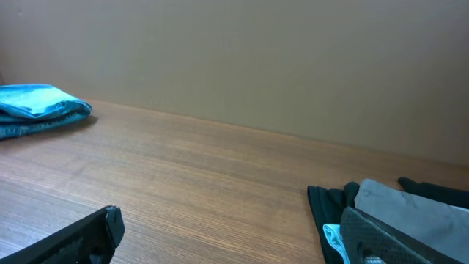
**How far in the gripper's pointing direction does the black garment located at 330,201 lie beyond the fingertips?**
22.3 cm

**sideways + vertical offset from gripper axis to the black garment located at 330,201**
15.3 cm to the right / 18.4 cm down

